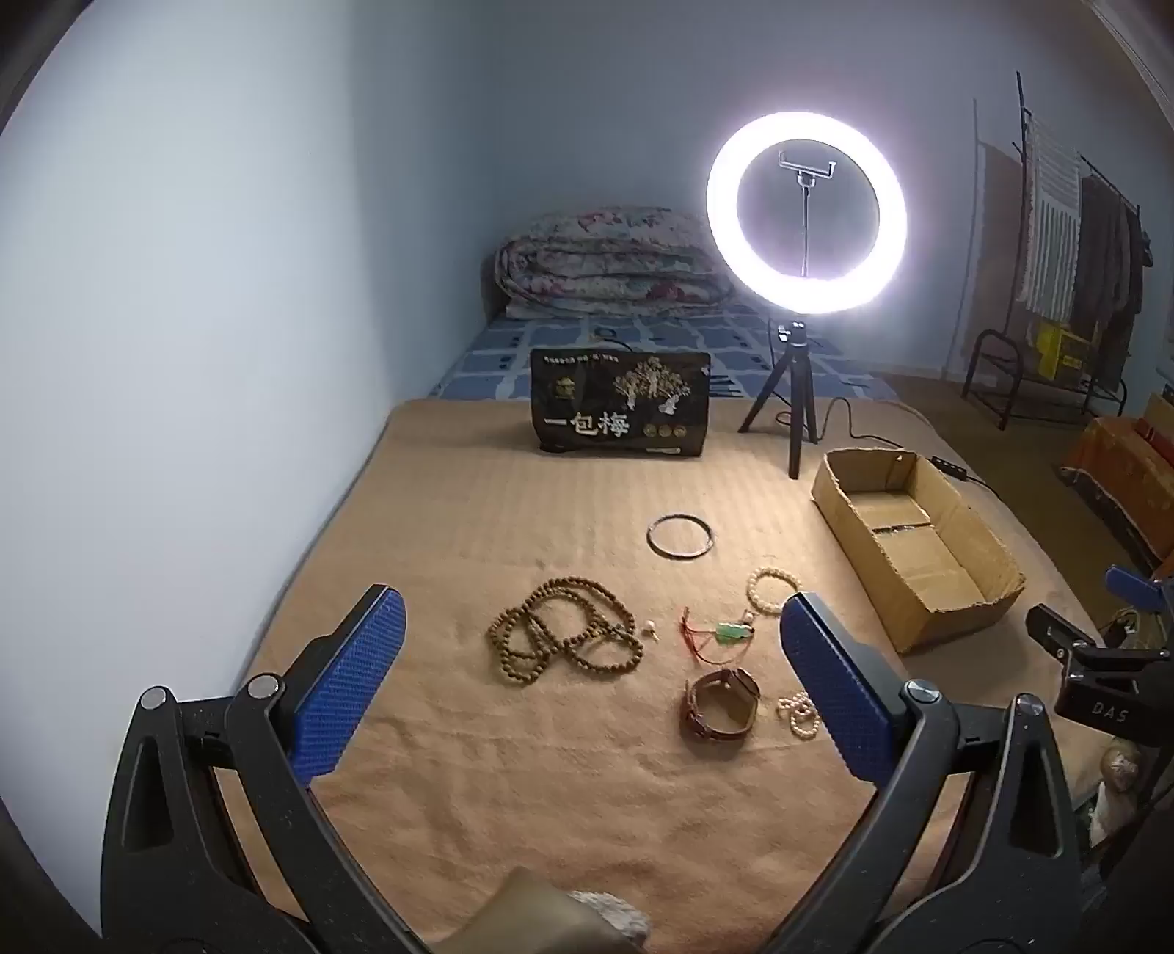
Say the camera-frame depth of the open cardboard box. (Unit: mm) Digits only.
430
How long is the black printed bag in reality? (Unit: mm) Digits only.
237
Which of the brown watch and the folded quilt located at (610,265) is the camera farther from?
folded quilt
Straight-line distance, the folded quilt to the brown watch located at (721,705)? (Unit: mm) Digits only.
1184
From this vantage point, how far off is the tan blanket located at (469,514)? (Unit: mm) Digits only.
512
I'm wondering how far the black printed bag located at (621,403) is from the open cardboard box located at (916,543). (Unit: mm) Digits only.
423
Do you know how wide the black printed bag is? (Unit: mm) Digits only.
135
